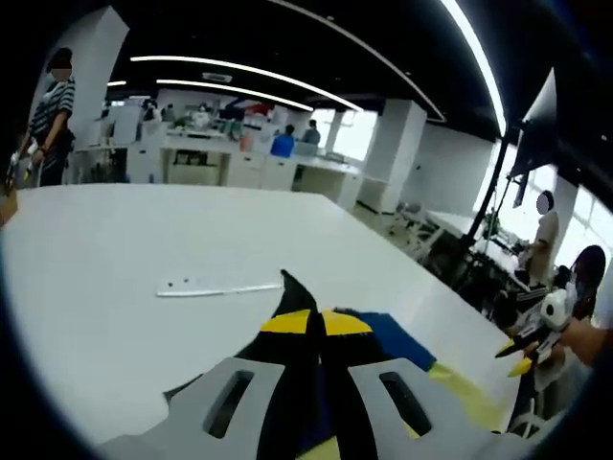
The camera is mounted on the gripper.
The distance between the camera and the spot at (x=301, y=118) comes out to nineteen feet.
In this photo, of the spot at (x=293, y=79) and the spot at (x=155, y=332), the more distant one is the spot at (x=293, y=79).
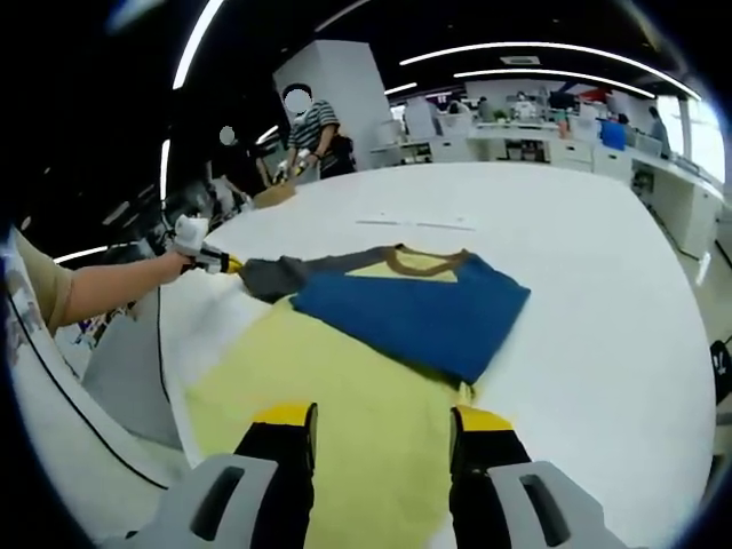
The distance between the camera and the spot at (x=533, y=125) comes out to nine feet.
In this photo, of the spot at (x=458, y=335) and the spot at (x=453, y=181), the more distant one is the spot at (x=453, y=181).
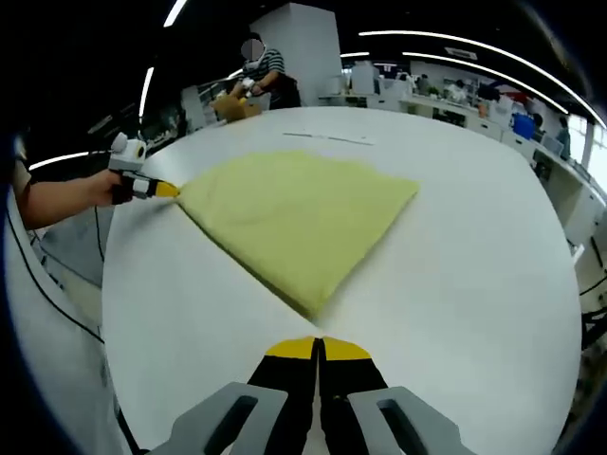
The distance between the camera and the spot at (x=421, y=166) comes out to one foot.
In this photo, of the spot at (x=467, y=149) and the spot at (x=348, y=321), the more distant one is the spot at (x=467, y=149).
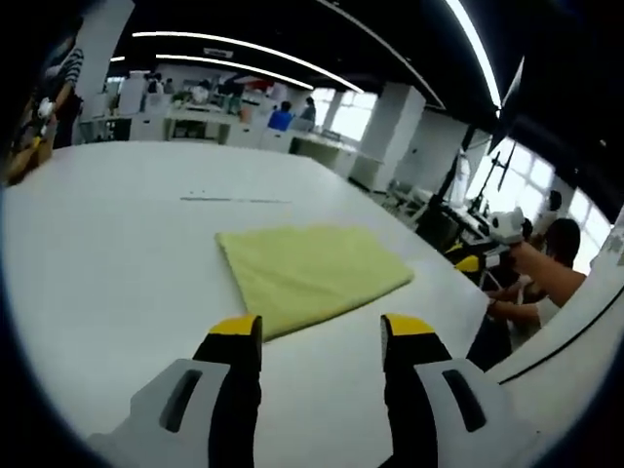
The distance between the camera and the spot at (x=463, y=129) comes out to eleven feet.
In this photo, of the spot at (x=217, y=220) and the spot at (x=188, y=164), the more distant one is the spot at (x=188, y=164).
